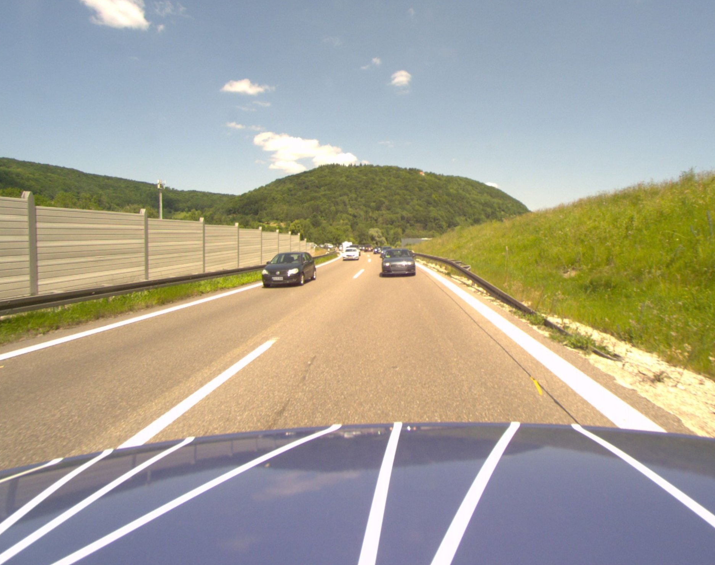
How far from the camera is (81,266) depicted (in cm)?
1146

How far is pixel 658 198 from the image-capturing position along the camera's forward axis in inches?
471

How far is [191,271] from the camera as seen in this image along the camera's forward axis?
669 inches

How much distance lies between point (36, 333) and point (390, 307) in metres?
7.37

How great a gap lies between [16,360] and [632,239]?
50.2 feet

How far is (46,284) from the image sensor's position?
34.4 ft

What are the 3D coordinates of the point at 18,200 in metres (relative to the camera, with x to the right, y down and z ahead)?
(-8.39, -2.11, 9.67)

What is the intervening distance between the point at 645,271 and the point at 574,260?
4073 millimetres

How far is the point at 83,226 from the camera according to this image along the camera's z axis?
11.4 m

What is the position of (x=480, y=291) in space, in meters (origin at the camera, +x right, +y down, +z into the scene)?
(4.00, 0.27, 10.71)

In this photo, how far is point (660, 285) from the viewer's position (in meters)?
7.25

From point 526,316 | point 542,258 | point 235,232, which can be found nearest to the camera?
point 526,316

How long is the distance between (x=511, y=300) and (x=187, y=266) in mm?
14079

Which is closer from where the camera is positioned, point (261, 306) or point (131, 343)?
point (131, 343)

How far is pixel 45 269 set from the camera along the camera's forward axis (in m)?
10.4

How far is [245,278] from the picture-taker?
17721 millimetres

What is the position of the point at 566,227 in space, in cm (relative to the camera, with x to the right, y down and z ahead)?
(1071, -278, 1631)

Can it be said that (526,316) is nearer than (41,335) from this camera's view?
Yes

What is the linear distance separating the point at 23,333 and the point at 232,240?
13.8m

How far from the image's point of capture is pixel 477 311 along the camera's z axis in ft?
28.0

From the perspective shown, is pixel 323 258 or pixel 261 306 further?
pixel 323 258

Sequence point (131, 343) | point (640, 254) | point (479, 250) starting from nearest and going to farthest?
point (131, 343)
point (640, 254)
point (479, 250)

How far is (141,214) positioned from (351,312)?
961 cm
